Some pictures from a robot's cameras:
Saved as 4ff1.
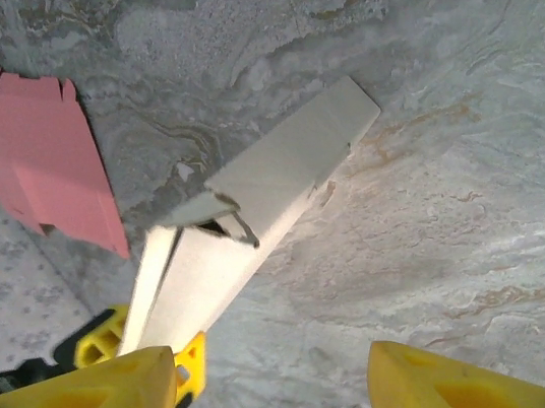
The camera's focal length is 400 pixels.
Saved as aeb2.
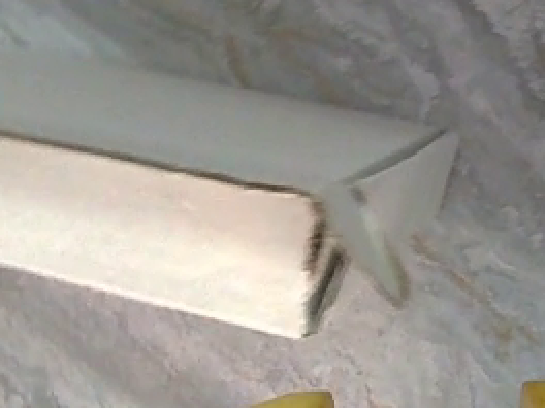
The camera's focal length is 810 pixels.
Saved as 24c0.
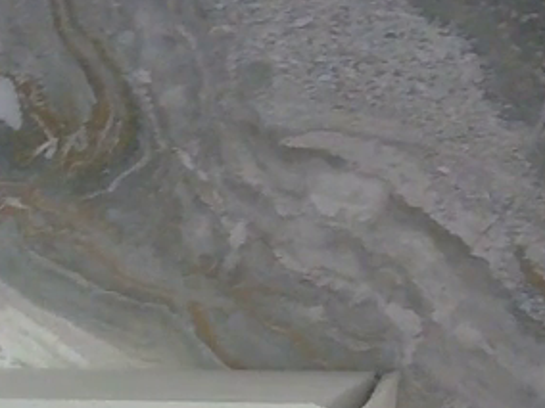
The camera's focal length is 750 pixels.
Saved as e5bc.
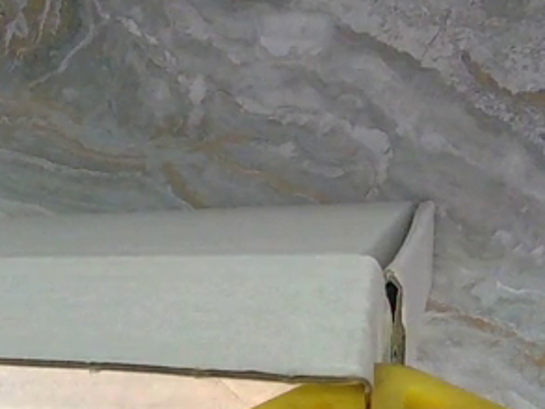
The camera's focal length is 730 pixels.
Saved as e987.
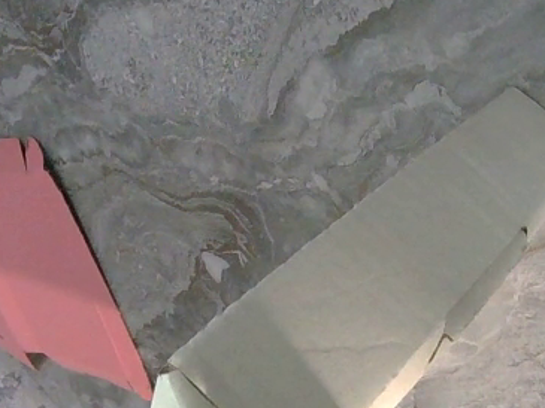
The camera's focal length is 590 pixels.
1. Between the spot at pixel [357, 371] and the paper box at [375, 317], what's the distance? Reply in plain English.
Straight-line distance, the spot at pixel [357, 371] to the paper box at [375, 317]: 11 mm.
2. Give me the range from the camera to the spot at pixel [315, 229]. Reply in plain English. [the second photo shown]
The camera sees the spot at pixel [315, 229] at a depth of 130 mm.
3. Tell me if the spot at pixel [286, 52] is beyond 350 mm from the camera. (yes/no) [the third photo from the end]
no
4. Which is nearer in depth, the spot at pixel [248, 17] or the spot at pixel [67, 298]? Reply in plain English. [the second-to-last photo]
Looking at the spot at pixel [248, 17] and the spot at pixel [67, 298], what sits nearer the lens is the spot at pixel [67, 298].
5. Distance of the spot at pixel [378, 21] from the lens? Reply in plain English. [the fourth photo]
The distance from the camera to the spot at pixel [378, 21] is 227 mm.
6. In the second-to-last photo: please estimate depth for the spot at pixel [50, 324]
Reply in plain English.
The spot at pixel [50, 324] is at a depth of 108 mm.
